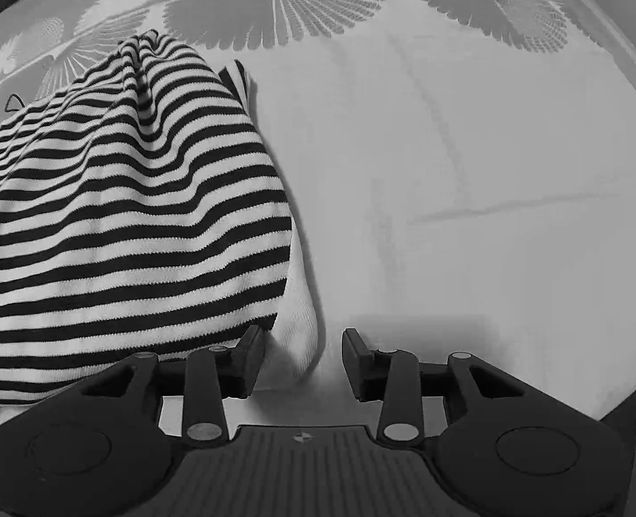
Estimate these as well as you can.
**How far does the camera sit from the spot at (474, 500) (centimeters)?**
3.8

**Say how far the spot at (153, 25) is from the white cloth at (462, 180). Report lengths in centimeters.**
36.5

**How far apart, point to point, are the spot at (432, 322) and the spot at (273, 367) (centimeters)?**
9.9

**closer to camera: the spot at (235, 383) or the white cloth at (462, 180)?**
spot at (235, 383)

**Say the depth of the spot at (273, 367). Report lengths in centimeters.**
17.2

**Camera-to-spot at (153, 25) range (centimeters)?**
28.0

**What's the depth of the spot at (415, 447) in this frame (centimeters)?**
5.4

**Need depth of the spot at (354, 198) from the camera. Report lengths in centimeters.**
21.7

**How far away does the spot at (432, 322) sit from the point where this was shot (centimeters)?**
19.5

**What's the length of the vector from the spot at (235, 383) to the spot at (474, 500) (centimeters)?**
7.2

